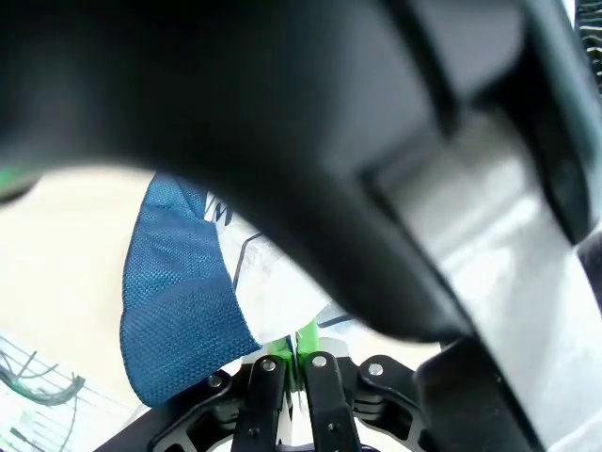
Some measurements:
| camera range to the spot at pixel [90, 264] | 29.7 centimeters. |
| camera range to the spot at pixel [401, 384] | 8.6 centimeters. |
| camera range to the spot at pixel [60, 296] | 29.3 centimeters. |
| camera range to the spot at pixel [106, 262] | 30.0 centimeters. |
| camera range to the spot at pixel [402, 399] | 8.2 centimeters. |
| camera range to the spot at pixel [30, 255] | 27.8 centimeters. |
